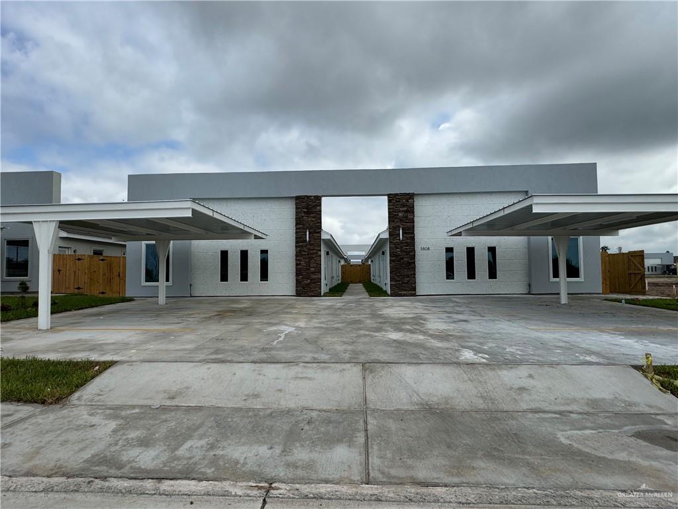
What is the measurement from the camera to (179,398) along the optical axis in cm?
481

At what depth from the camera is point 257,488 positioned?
3.00 metres

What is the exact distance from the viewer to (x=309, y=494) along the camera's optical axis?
293 centimetres

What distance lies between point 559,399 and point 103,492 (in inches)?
203

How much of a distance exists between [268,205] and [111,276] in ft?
34.2

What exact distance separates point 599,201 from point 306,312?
9.43 metres

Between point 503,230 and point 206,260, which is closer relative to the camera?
point 503,230

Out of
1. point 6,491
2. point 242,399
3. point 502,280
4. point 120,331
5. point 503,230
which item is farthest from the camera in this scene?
point 502,280

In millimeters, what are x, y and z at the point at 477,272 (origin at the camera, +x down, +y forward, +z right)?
(955, 19625, 7517)

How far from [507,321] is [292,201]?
13.4 metres

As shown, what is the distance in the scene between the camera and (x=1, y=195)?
21906 millimetres

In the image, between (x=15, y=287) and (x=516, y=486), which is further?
(x=15, y=287)

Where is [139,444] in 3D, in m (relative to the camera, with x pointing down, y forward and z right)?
(1.94, 3.69, -2.04)

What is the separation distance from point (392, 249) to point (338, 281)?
710 inches

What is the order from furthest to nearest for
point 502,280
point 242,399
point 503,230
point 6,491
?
point 502,280
point 503,230
point 242,399
point 6,491

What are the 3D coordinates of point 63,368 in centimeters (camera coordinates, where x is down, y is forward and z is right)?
(182, 575, -440)

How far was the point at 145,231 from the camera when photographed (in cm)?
1508

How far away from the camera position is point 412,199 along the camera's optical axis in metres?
19.7

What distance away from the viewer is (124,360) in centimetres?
615

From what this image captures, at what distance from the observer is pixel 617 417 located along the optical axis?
4.33m

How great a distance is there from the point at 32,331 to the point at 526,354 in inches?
460

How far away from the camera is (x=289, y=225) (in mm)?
20312

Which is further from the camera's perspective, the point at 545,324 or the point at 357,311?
the point at 357,311
